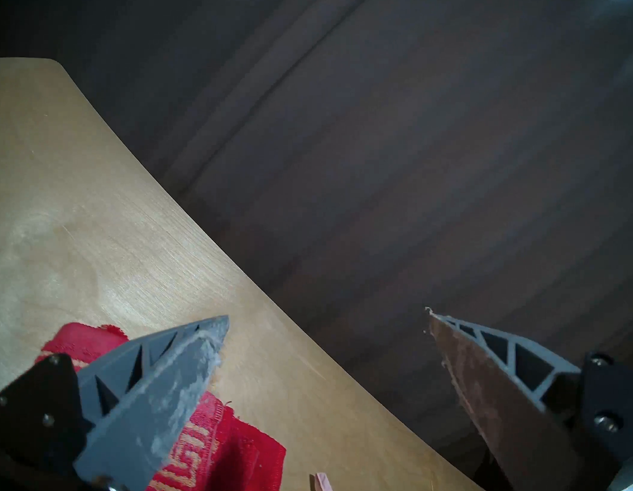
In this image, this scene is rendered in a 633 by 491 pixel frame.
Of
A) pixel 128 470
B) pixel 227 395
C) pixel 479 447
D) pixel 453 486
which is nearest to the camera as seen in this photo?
pixel 128 470

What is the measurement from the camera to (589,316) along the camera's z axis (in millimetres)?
832

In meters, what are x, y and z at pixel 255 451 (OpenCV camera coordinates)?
(-0.048, 0.155, 0.207)

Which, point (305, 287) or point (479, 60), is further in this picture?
point (305, 287)

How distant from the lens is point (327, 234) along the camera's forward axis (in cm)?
93.3

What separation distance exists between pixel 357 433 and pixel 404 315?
65.8 centimetres

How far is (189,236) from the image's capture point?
14.20 inches

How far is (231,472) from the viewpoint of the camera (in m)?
0.184

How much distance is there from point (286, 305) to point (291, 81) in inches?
28.70

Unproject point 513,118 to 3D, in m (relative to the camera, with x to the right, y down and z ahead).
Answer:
(0.546, -0.353, 0.718)

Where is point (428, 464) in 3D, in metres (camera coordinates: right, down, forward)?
(0.180, 0.360, 0.426)

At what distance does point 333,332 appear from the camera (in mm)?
1049

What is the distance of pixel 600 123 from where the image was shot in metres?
0.659

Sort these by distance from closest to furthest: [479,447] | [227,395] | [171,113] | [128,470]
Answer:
[128,470] < [227,395] < [171,113] < [479,447]

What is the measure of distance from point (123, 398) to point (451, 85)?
91.5 centimetres

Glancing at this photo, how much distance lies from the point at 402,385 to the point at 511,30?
1.218 metres

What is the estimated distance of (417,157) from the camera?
2.646ft

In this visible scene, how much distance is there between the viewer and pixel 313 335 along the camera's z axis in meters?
1.070

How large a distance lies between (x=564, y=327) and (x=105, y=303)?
1237 mm

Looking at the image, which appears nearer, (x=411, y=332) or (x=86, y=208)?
(x=86, y=208)

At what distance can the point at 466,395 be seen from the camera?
0.086m

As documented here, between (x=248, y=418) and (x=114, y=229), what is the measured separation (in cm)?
22.7
